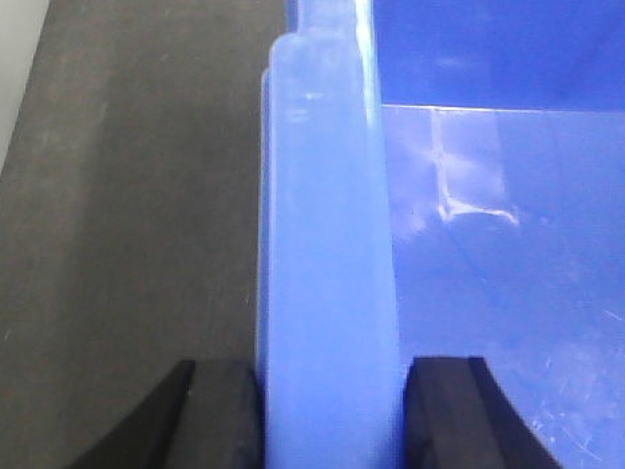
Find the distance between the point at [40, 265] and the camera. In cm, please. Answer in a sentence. The range from the camera to the point at [40, 265] is 44.8 cm.
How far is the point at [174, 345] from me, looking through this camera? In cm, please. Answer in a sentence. The camera is separated from the point at [174, 345] by 42.5 cm.
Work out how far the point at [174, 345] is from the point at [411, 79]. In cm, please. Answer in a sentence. As the crow flies, the point at [174, 345] to the point at [411, 79] is 22.5 cm.
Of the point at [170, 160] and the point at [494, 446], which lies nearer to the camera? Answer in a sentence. Of the point at [170, 160] and the point at [494, 446], the one in front from the camera's view is the point at [494, 446].
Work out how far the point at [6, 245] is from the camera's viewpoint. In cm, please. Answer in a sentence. The point at [6, 245] appears at a camera distance of 45.6 cm.
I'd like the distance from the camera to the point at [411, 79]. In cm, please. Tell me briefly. The point at [411, 79] is at a depth of 32.2 cm.
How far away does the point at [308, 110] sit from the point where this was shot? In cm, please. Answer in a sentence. Looking through the camera, the point at [308, 110] is about 12.3 cm away.
